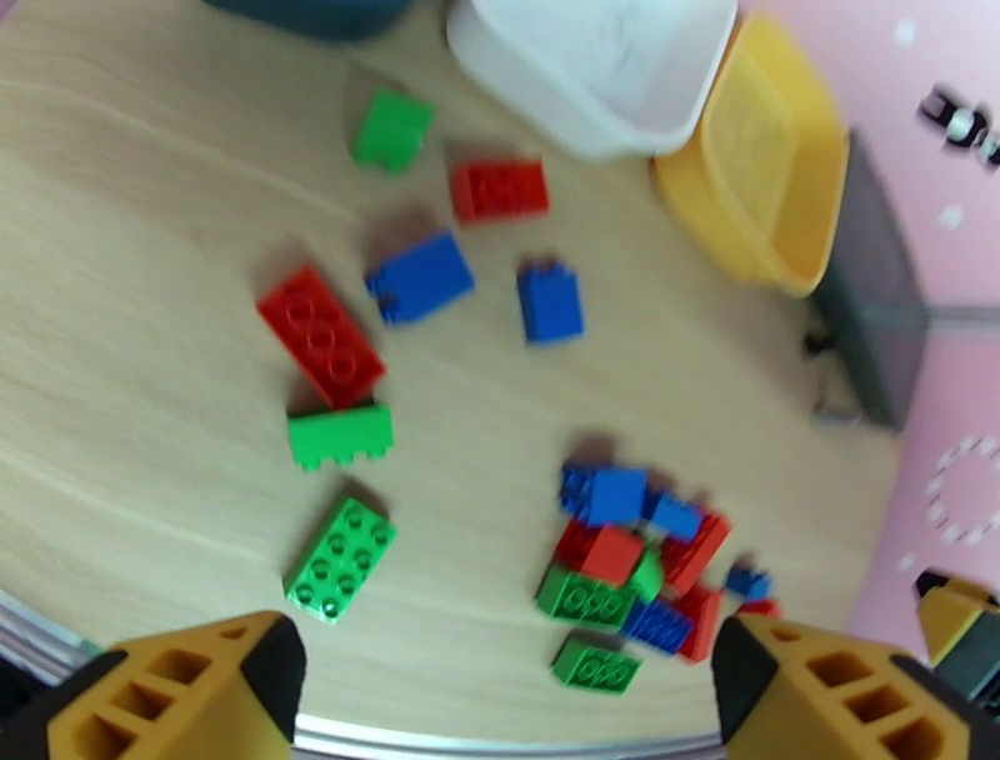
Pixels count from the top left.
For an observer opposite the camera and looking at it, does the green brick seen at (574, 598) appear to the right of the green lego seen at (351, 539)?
No.

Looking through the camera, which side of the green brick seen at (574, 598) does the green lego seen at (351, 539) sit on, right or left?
Left.

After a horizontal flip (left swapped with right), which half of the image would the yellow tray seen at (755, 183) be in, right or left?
Left.

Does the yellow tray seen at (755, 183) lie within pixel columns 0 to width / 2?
No.

